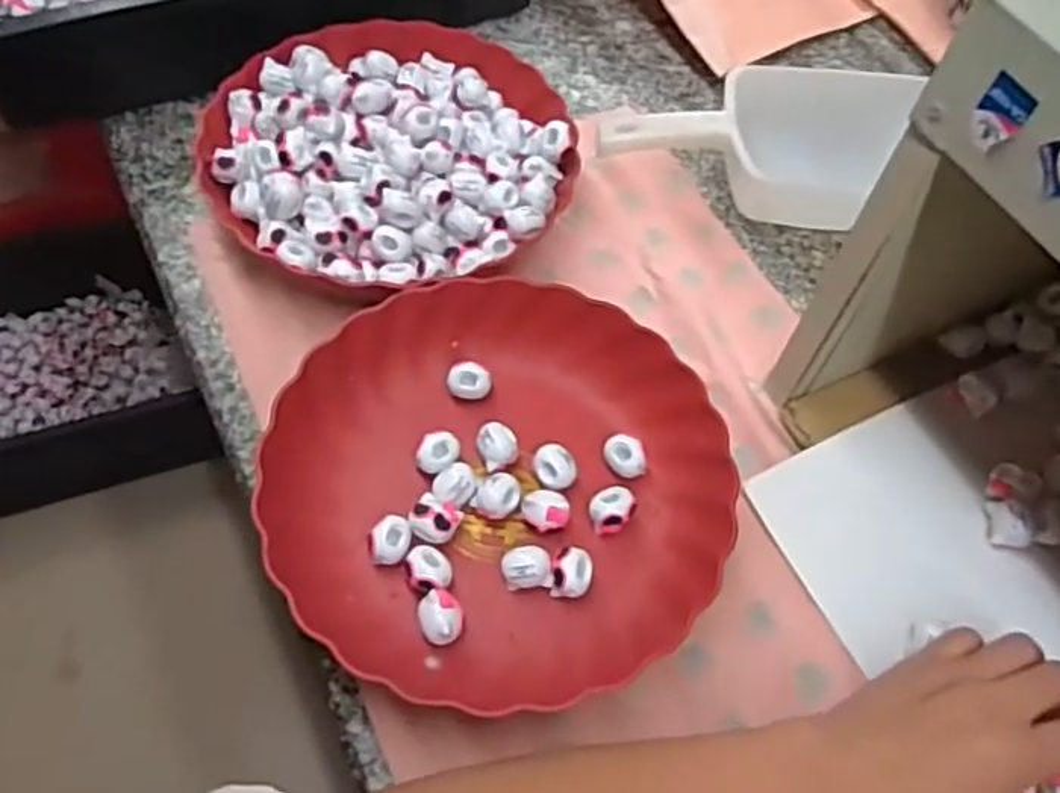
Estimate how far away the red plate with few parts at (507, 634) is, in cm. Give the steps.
Endpoints: (253, 498), (738, 498)
Real size ≈ 26.6 cm
Size in pixels = 738 - 253 = 485 px
Focal length ≈ 860 px
Distance from the camera = focal length × real size / size in pixels = 860 × 26.6 / 485 = 47.2 cm
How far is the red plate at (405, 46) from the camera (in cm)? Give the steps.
Endpoints: (193, 158), (580, 158)
Real size ≈ 26.5 cm
Size in pixels = 580 - 193 = 387 px
Distance from the camera = focal length × real size / size in pixels = 860 × 26.5 / 387 = 58.9 cm
